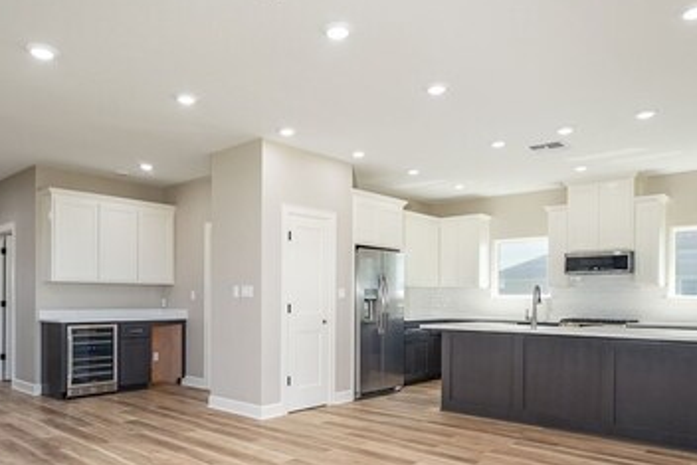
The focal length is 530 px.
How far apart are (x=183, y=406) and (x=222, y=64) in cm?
365

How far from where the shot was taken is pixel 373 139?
5.53 metres

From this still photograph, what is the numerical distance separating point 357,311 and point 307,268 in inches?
36.8

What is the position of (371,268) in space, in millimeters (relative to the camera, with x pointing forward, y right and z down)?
(6435, 258, 470)

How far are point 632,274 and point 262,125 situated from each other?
4886 millimetres

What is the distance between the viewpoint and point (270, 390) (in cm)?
509

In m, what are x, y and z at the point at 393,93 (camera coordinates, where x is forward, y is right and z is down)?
(4.33, 0.33, -1.05)

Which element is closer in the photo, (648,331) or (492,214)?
(648,331)

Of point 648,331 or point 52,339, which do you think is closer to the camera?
point 648,331

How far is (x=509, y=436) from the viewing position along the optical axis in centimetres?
451

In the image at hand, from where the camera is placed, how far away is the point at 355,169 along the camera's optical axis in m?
6.84

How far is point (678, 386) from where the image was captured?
14.0ft

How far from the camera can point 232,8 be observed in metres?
3.05

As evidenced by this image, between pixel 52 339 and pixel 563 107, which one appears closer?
pixel 563 107

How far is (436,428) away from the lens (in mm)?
4748

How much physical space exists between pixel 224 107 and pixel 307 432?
9.52 ft

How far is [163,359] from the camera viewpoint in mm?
7058

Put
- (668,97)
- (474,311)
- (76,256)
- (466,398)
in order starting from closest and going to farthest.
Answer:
(668,97), (466,398), (76,256), (474,311)

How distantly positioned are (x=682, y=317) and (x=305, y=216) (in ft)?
15.8

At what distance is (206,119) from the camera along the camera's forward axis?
4.83 meters

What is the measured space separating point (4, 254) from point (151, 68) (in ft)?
16.7

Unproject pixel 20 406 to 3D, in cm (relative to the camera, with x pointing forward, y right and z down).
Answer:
(530, -356, 189)

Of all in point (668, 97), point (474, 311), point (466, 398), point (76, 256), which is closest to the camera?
point (668, 97)
